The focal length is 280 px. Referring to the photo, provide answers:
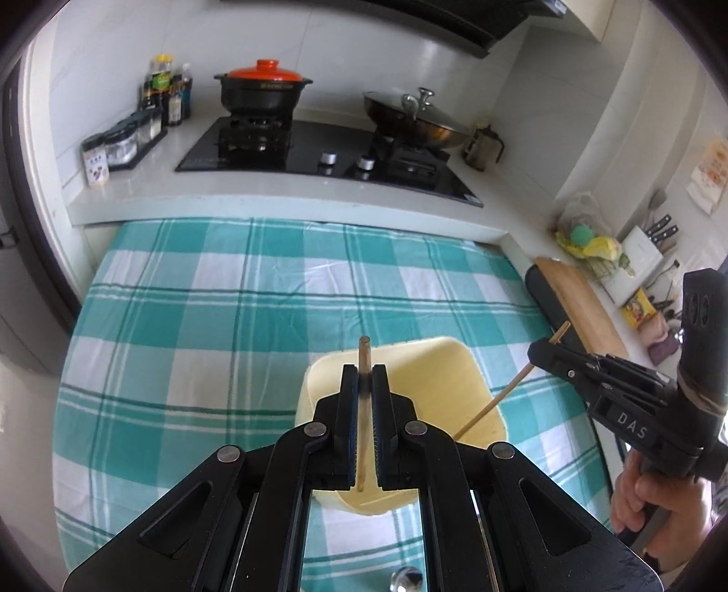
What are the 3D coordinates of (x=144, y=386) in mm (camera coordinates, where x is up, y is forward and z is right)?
(-101, 247, -257)

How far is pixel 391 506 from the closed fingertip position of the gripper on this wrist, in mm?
105

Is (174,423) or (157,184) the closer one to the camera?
(174,423)

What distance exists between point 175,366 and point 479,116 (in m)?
1.246

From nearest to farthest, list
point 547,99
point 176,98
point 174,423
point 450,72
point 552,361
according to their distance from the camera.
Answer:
point 552,361 < point 174,423 < point 176,98 < point 547,99 < point 450,72

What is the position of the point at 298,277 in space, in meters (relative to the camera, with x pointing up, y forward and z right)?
(0.037, 0.421, -0.096)

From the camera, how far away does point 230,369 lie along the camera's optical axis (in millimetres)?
301

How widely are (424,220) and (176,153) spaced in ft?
1.940

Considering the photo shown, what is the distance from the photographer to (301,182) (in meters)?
0.500

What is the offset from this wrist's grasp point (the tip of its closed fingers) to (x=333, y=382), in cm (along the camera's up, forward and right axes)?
(-2.9, 8.6, -2.2)

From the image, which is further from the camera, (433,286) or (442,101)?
(442,101)

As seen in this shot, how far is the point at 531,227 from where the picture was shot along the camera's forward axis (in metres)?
0.717

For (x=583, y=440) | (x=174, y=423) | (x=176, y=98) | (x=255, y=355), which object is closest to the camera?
(x=174, y=423)

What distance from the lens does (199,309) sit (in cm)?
33.7

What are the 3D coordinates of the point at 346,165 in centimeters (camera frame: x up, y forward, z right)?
(31.0, 58.8, -3.5)

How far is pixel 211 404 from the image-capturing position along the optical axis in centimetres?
26.7

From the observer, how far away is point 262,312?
0.364 m

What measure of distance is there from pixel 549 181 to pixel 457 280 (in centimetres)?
55.2

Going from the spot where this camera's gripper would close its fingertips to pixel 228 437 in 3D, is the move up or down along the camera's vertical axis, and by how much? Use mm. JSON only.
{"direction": "down", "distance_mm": 111}

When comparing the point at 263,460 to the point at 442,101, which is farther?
the point at 442,101

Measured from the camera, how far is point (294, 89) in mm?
509

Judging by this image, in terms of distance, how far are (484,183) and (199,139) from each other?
89.6 cm

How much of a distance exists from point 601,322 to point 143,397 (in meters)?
0.846

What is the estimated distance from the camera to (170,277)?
1.155 ft

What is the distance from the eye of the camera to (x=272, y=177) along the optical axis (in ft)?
1.604

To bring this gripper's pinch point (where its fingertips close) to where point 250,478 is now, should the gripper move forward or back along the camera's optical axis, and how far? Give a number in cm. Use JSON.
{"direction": "back", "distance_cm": 7.6}

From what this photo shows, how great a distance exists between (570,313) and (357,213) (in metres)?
0.481
